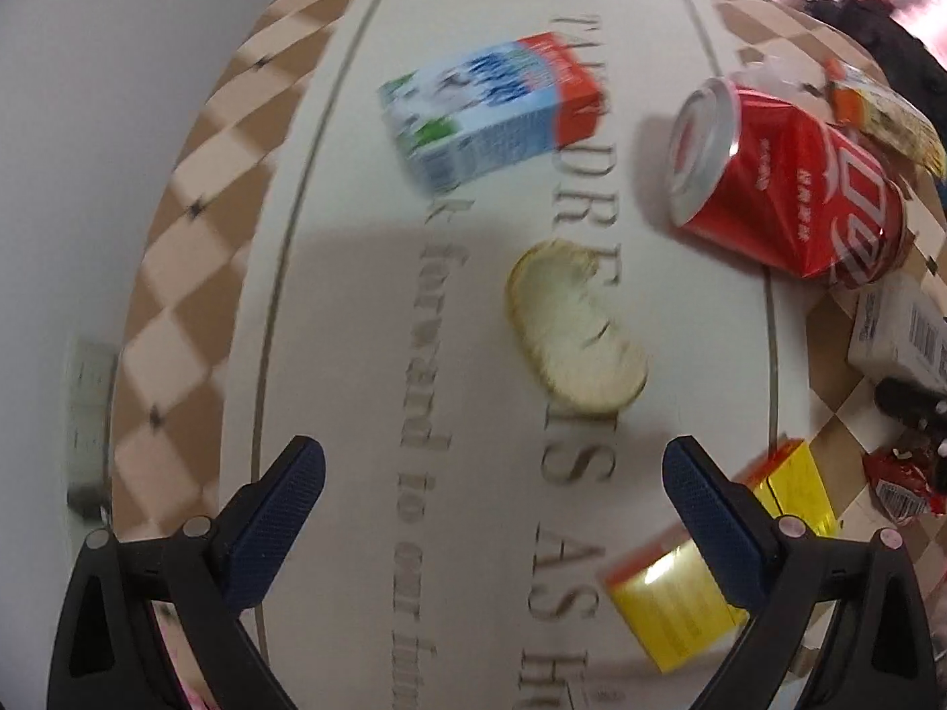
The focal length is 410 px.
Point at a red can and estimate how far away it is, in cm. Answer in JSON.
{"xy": [792, 186], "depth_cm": 11.8}
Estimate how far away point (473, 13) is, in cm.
20.5
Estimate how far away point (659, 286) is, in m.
0.158
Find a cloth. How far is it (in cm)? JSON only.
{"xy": [355, 300], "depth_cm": 16.4}
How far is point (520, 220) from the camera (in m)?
0.168
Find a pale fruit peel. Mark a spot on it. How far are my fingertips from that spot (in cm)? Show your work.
Where the fingertips would meet: pixel (492, 426), depth ≈ 13.1 cm
Pale fruit peel: pixel (573, 327), depth ≈ 15.5 cm
Forward = object depth - fingertip depth = 15.5 - 13.1 = 2.4 cm
Right of the fingertips ≈ 3.1 cm
Down from the fingertips ≈ -3.1 cm
Total distance = √(forward² + right² + down²) = √(2.4² + 3.1² + (-3.1)²) = 5.0 cm
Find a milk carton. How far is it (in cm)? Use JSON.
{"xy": [496, 112], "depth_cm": 14.7}
